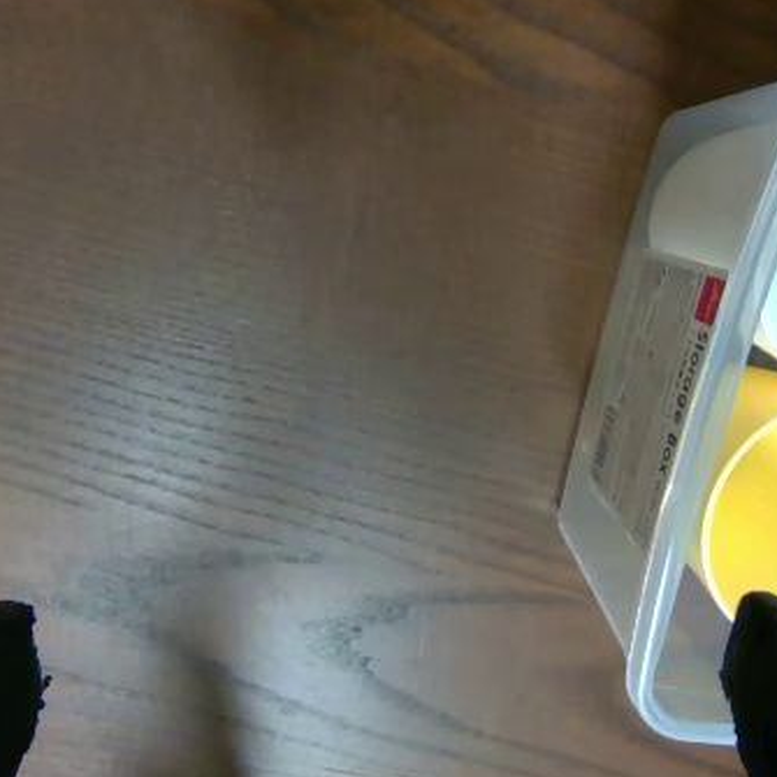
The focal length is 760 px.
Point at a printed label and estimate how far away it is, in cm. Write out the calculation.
Location: (678, 291)
Endpoints: (620, 518), (682, 268)
Apparent size = √((682 − 620)² + (518 − 268)²) = 258 px
Physical size ≈ 7.7 cm
Distance from the camera = focal length × physical size / apparent size = 760 × 7.7 / 258 = 22.7 cm
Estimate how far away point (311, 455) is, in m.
0.280
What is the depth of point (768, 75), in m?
0.258
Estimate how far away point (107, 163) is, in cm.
24.5
